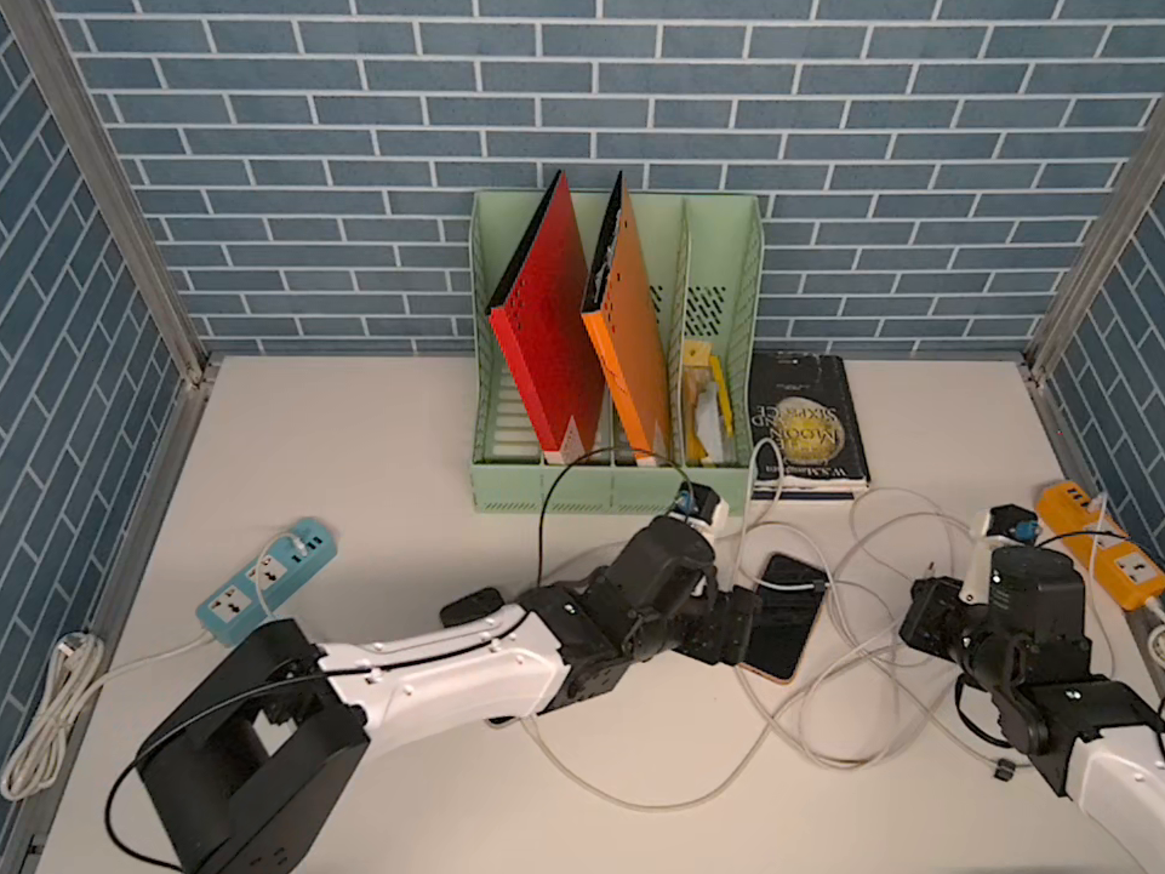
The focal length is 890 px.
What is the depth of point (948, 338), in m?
1.265
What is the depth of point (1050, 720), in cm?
60.9
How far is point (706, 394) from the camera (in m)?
1.143
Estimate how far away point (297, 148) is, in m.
1.026
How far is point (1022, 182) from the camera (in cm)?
106.5
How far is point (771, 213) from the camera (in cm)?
109.3
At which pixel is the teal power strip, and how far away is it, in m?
(233, 609), 0.955 m
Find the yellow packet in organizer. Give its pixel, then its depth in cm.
(707, 410), 111.8 cm
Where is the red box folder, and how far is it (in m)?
(543, 323), 0.860 m
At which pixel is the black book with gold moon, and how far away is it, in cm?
(800, 404), 115.1 cm
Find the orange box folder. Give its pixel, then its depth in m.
(621, 318), 0.893 m
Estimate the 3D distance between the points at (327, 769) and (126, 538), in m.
0.791
